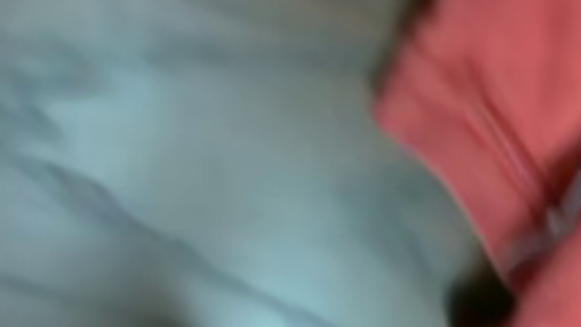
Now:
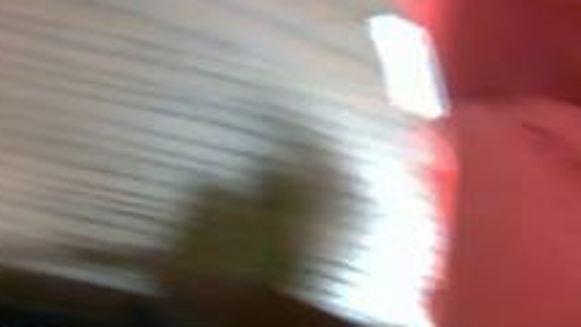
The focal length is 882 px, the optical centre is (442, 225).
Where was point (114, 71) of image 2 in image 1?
out of view
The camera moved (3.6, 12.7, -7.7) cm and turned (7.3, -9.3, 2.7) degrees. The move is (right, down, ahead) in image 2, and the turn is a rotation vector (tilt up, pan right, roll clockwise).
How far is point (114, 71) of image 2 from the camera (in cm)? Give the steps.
Match in image 1: out of view, so can't triangulate
Estimated depth ~ 30.0 cm
